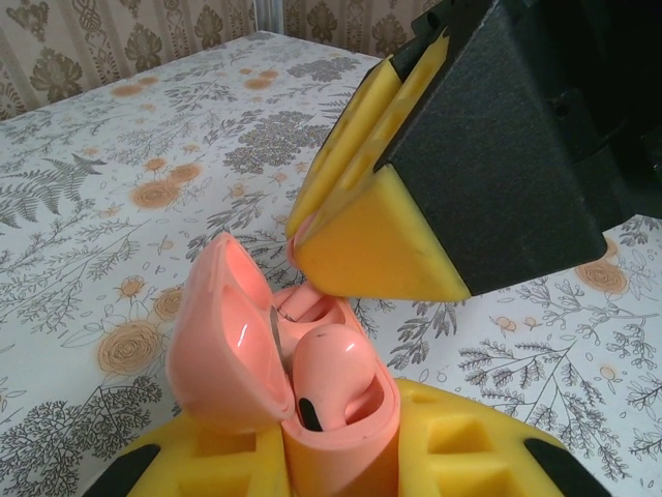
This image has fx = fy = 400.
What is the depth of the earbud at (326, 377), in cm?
6.9
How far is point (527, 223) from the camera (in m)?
0.084
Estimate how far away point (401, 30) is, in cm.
69.6
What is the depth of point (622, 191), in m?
0.090
